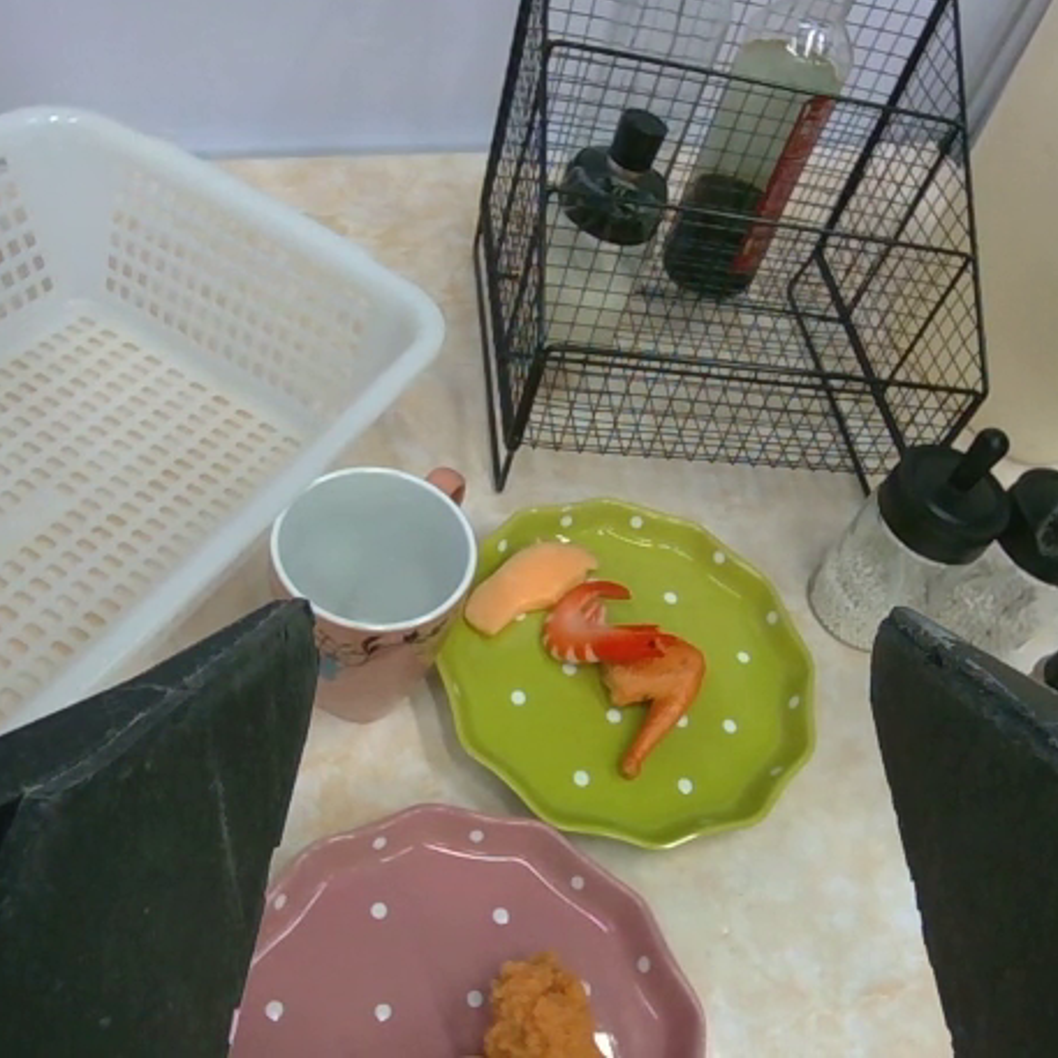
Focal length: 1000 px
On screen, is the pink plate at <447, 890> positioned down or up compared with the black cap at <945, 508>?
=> down
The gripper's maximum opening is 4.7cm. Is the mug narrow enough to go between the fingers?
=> no
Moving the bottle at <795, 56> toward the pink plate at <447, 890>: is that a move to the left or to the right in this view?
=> left
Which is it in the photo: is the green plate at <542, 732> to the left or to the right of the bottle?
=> left
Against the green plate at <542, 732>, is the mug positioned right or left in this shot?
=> left
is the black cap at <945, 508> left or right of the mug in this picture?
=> right
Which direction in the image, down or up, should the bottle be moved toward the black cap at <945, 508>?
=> down
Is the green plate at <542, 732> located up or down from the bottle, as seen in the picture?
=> down
